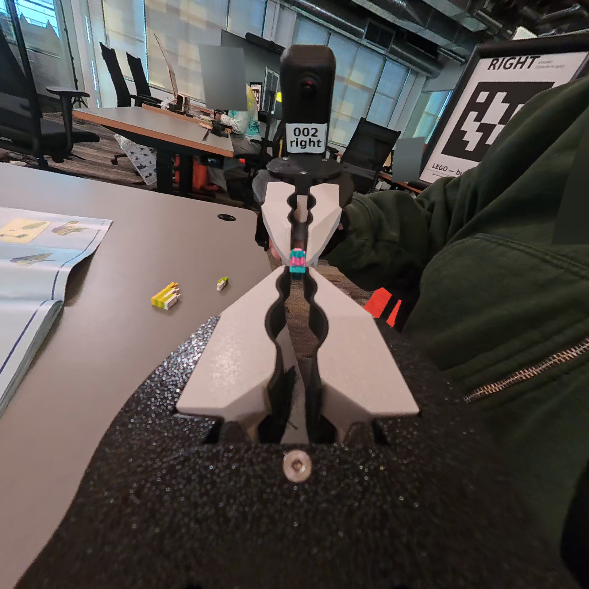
| range the grey table at [111, 318] to point [262, 122] | 3.25 m. |
| closer: the grey table at [111, 318] or point [326, 19] | The grey table at [111, 318]. |
| nearest to cam (point [40, 299]|point [475, 42]) | Point [40, 299]. |
| est. distance point [135, 40] to point [329, 80] | 7.17 m. |
| depth to point [118, 375] | 0.18 m. |
